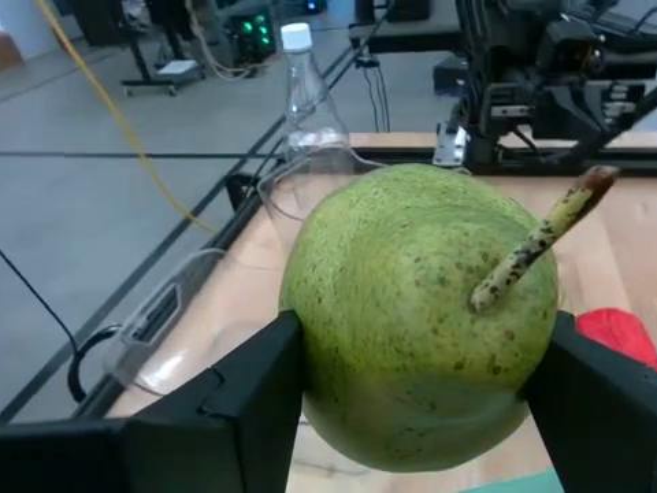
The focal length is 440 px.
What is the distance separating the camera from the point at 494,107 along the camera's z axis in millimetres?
475

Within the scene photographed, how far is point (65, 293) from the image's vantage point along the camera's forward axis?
81.95 inches

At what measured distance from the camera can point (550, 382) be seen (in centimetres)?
8.3

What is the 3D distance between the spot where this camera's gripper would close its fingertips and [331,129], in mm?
458

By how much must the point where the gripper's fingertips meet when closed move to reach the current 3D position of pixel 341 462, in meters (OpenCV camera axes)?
(-0.010, 0.168, 0.276)

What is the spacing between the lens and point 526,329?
0.078 metres

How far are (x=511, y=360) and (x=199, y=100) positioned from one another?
420.1cm

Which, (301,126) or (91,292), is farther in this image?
(91,292)

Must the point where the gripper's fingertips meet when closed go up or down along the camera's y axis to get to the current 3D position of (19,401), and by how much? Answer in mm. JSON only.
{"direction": "down", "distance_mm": 528}

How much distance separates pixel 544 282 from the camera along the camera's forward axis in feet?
0.265

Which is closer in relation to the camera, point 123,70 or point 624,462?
point 624,462

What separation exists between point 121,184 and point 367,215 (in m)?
3.080

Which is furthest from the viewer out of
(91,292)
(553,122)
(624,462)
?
(91,292)

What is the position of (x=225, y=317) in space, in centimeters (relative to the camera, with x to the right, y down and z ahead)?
(-12.5, 8.7, 56.2)

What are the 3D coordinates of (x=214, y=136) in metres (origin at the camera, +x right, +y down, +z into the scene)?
(-0.803, -0.785, 3.267)

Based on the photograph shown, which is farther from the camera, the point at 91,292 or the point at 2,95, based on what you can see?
the point at 2,95

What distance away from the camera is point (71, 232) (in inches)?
98.76

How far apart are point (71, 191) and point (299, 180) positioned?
280.1 centimetres

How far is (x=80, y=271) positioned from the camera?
219.7 centimetres

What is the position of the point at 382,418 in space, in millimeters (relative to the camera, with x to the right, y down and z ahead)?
(11, 35, 88)

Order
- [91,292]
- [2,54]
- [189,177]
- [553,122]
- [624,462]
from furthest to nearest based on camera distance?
[2,54], [189,177], [91,292], [553,122], [624,462]

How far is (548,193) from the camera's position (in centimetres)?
66.2

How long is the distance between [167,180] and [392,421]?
115.57 inches

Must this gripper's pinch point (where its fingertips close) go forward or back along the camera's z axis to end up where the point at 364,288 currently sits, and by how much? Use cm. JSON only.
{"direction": "back", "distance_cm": 2.3}

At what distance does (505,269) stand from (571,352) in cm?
2.2

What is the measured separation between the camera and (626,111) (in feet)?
1.551

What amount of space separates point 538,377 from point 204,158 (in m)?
3.087
